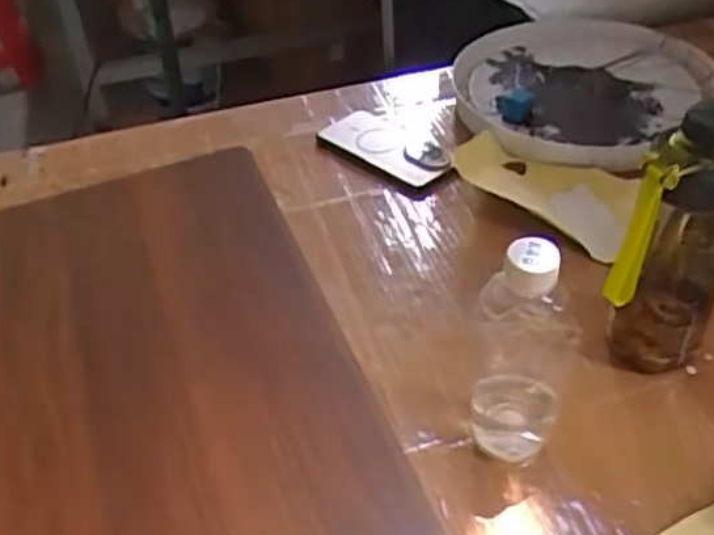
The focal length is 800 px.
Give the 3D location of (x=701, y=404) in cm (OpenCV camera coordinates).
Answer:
(28.1, 11.2, 65.1)

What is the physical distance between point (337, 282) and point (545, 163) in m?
0.289

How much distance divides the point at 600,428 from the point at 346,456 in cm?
21.7

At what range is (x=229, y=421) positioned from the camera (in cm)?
61.6

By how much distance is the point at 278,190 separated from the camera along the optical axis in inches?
34.28

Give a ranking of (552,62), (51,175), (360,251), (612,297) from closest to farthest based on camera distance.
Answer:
(612,297) → (360,251) → (51,175) → (552,62)

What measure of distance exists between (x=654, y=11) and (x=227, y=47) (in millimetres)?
1463

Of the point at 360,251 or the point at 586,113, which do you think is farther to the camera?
the point at 586,113

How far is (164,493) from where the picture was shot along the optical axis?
574 millimetres

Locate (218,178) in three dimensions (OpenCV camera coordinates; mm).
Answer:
(-148, -94, 851)

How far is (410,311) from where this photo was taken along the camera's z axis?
70.7 centimetres

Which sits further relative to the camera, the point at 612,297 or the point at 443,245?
the point at 443,245

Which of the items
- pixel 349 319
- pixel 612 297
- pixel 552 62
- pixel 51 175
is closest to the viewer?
pixel 612 297

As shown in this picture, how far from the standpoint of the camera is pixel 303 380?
638 millimetres

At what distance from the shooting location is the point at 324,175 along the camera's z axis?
0.909m

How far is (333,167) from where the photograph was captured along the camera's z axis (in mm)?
915

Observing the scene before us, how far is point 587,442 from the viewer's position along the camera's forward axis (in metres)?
0.648

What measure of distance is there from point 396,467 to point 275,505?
0.091m

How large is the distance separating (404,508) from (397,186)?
1.388 feet

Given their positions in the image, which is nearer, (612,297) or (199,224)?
(612,297)

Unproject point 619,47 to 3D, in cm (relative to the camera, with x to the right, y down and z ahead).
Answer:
(33.6, -28.1, 103.6)

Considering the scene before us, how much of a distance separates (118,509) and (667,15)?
3.635ft

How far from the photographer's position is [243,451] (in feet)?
1.962
